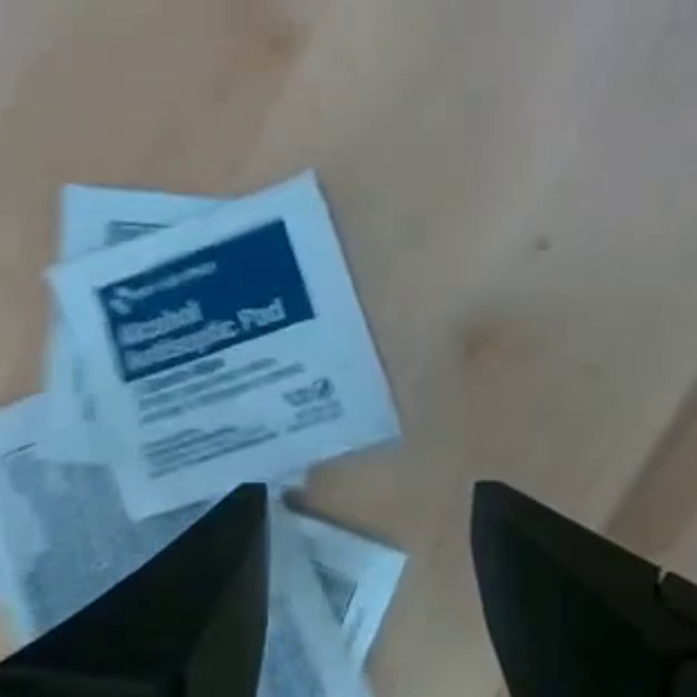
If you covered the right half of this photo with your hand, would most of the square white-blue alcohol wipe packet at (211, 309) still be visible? yes
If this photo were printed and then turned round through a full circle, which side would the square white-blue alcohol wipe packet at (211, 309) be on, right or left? left
